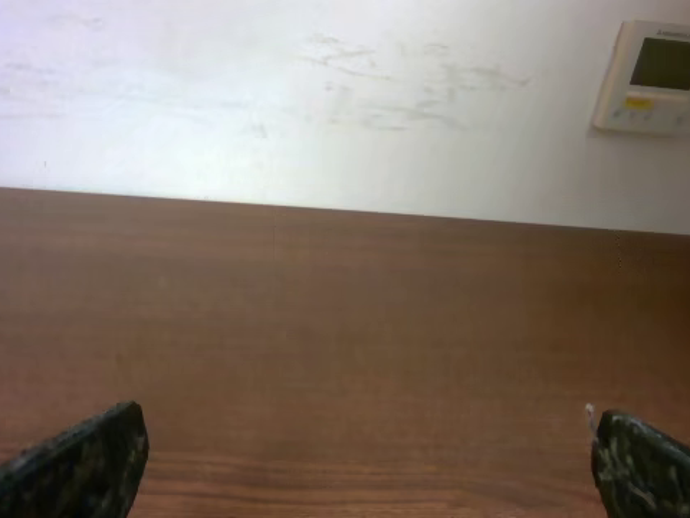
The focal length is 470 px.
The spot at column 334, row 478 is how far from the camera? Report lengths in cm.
27.8

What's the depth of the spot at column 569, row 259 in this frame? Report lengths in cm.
55.1

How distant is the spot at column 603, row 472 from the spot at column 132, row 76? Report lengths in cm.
61.0

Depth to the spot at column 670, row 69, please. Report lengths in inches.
21.1

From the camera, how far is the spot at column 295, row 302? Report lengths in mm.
432

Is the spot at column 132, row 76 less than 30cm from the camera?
no

